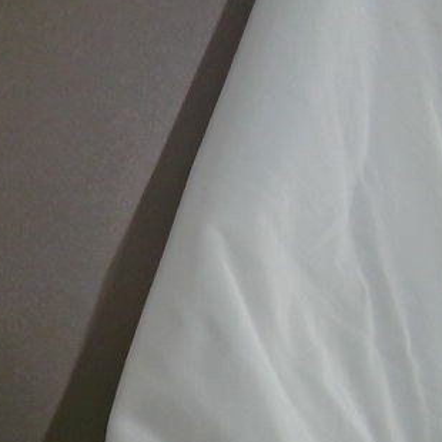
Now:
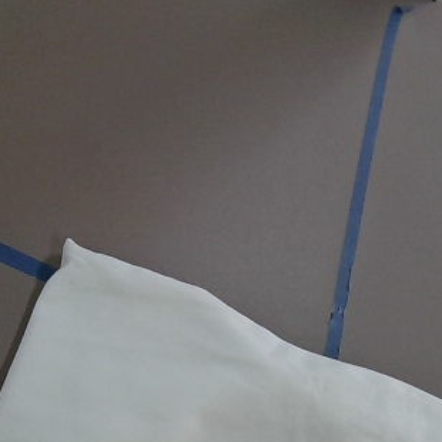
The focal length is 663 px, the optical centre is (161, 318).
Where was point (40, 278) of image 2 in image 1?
out of view
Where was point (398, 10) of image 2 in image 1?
out of view
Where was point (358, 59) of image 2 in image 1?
out of view
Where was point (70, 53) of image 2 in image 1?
out of view
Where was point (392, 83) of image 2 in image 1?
out of view
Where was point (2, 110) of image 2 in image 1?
out of view
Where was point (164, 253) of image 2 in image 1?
out of view
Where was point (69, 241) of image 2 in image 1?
out of view
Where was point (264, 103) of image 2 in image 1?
out of view
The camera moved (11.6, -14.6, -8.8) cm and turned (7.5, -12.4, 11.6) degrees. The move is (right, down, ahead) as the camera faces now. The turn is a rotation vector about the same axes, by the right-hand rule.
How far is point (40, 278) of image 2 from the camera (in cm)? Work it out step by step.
Same point in image 1: out of view, so can't triangulate
Estimated depth ≈ 34.6 cm
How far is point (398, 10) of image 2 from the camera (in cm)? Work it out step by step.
Same point in image 1: out of view, so can't triangulate
Estimated depth ≈ 53.7 cm
